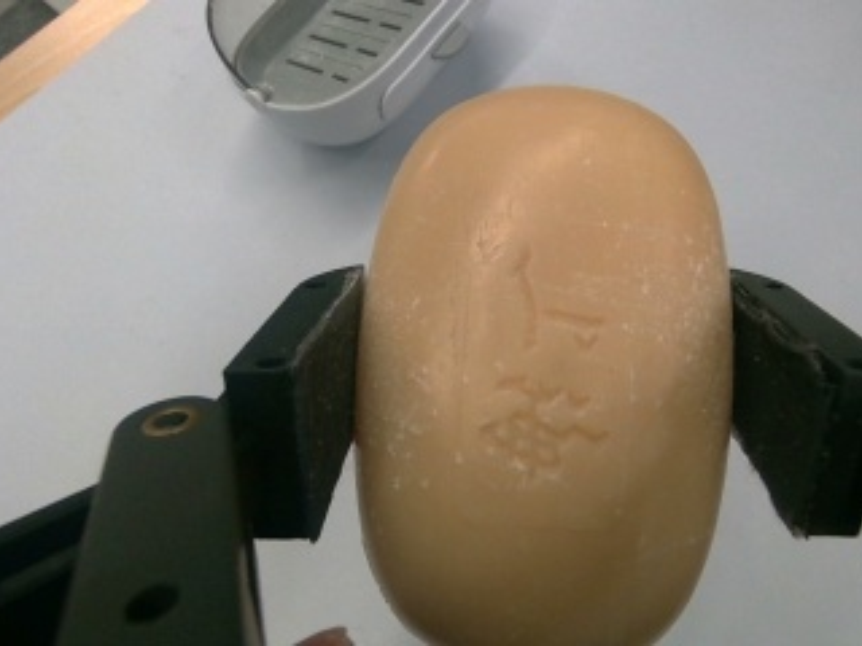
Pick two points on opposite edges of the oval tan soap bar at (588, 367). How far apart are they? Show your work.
Actual size ≈ 5.8 cm
Edge pixels: (359, 367), (731, 367)
Apparent size = 731 − 359 = 372 px
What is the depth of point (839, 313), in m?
0.24
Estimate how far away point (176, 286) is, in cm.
25.7
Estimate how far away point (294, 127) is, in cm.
24.3
